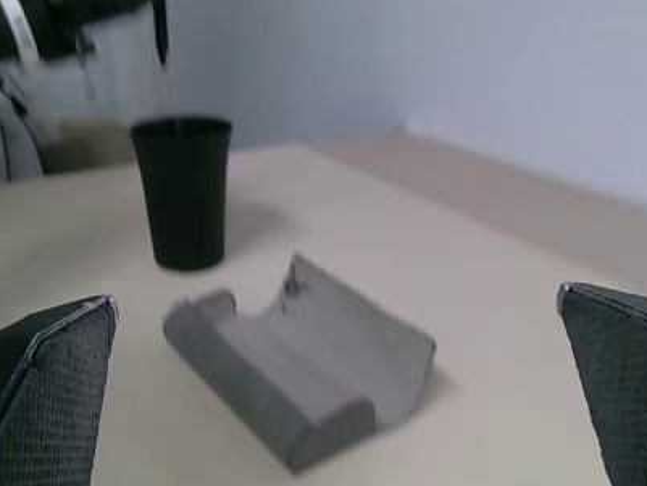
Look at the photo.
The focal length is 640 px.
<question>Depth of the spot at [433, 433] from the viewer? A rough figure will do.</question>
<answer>35 centimetres</answer>
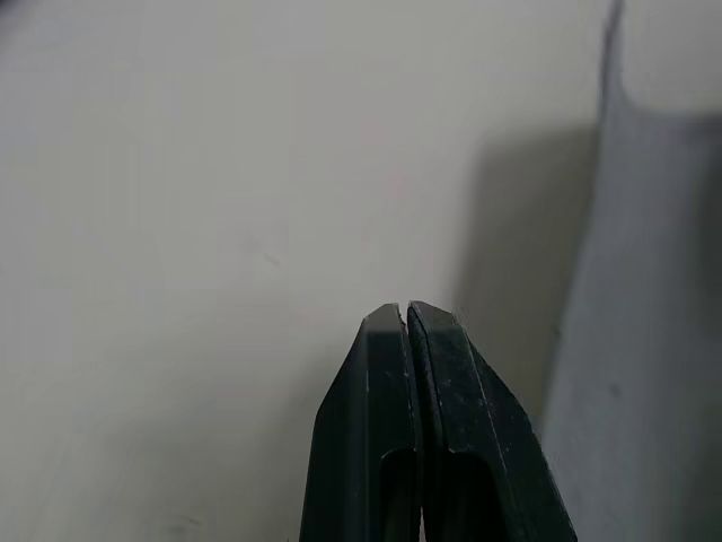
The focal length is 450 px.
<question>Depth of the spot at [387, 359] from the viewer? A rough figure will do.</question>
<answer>7 centimetres</answer>
